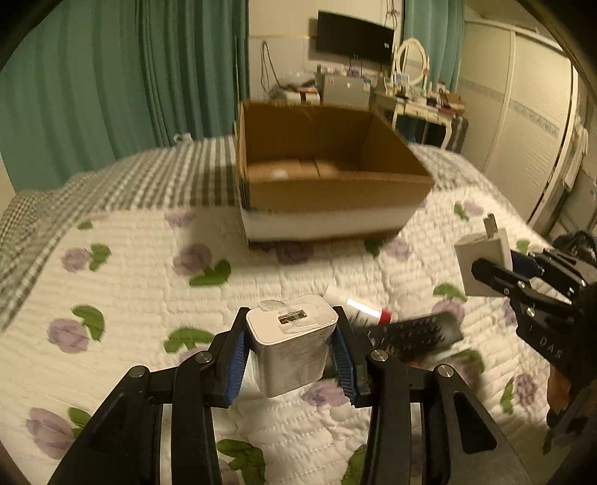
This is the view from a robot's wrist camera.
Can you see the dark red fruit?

no

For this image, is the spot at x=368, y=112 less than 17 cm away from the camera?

no

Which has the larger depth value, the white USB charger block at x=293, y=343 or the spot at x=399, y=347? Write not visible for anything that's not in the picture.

the spot at x=399, y=347

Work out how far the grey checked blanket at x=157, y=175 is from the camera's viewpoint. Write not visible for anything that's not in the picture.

33.7 cm

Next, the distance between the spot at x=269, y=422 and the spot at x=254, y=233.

17.9 cm

